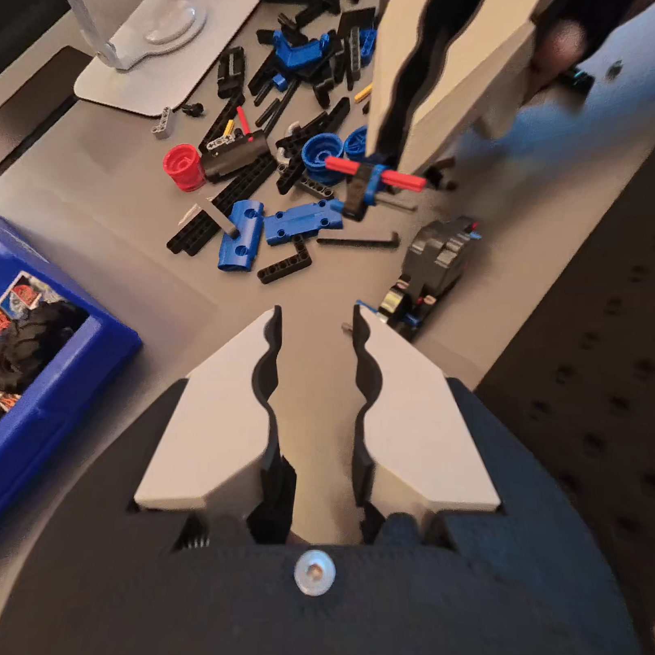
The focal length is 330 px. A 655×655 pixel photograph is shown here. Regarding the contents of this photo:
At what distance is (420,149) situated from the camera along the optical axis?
5.44 inches

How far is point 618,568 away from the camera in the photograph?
0.13 metres

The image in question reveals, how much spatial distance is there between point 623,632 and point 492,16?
0.17 metres

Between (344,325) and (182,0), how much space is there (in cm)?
43.8

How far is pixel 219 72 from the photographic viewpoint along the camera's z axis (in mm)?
322

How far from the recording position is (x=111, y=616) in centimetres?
4.2

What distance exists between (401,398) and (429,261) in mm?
109

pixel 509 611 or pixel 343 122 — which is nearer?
pixel 509 611

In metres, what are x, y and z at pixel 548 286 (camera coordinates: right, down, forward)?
(0.127, -0.023, 0.195)

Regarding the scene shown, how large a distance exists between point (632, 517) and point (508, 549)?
128 mm

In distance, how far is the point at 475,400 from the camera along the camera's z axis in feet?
0.28

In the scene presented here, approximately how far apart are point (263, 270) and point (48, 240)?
22.5 cm

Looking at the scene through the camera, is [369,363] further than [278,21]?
No

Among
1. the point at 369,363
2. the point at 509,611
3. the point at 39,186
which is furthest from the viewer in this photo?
the point at 39,186

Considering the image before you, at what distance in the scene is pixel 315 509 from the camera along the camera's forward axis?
0.17 metres

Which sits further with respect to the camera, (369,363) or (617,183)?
(617,183)

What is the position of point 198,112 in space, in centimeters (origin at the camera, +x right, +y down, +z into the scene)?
(-12.0, -19.9, 31.3)

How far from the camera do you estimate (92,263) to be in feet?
0.91

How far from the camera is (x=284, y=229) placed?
0.24 metres

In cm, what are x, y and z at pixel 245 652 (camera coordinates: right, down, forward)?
(-1.0, 4.1, 3.9)

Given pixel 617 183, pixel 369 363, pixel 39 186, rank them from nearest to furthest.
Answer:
pixel 369 363 → pixel 617 183 → pixel 39 186

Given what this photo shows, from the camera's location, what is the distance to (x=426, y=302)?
0.19 m

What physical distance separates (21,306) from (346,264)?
0.27m
